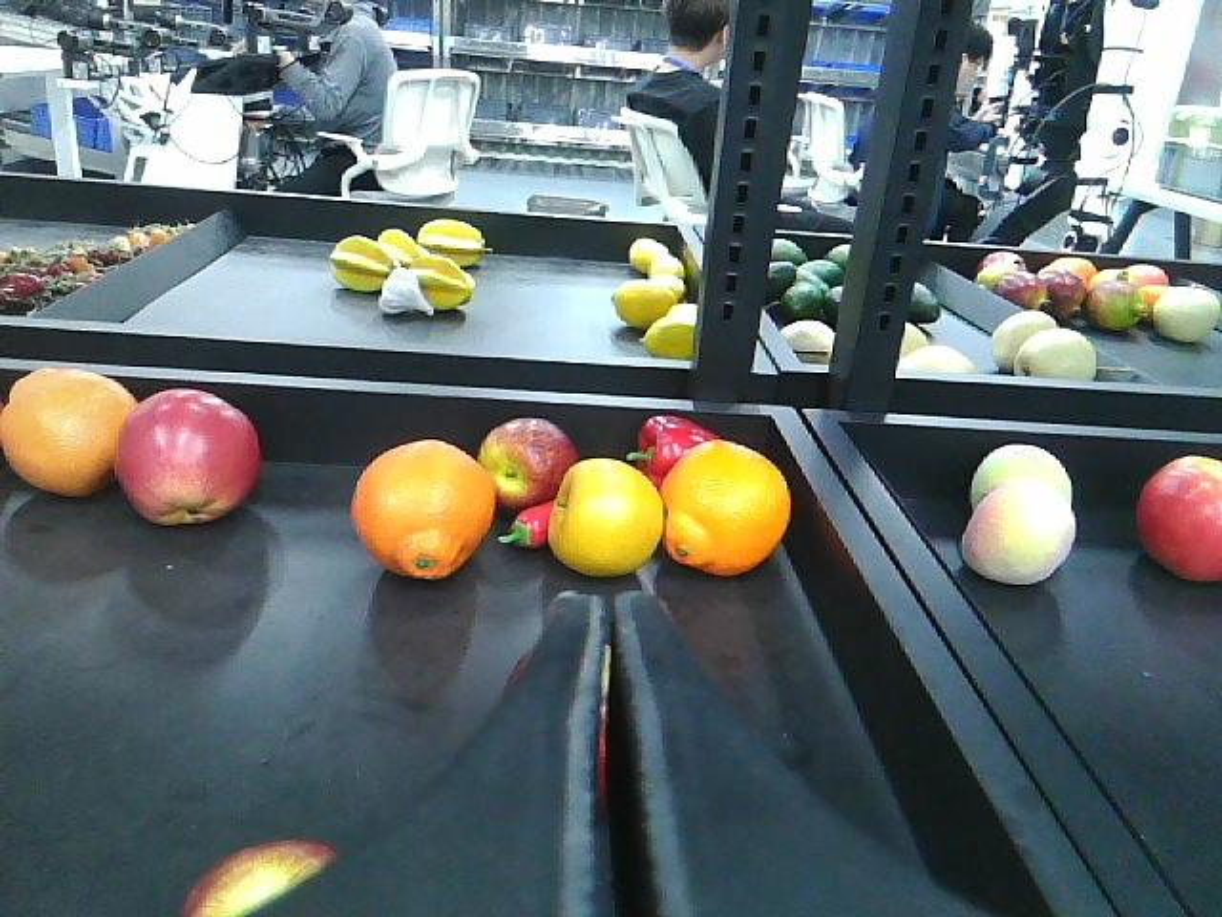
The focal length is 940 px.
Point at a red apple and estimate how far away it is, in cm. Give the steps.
Position in the image: (188, 453)
Opposite edges: (188, 390), (188, 522)
Size in the image = 522 − 390 = 132 px
Physical size ≈ 9.5 cm
Depth = focal length × physical size / size in the image = 940 × 9.5 / 132 = 67.7 cm
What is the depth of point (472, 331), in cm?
119.4
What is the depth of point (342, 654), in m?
0.574
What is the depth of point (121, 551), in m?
0.664
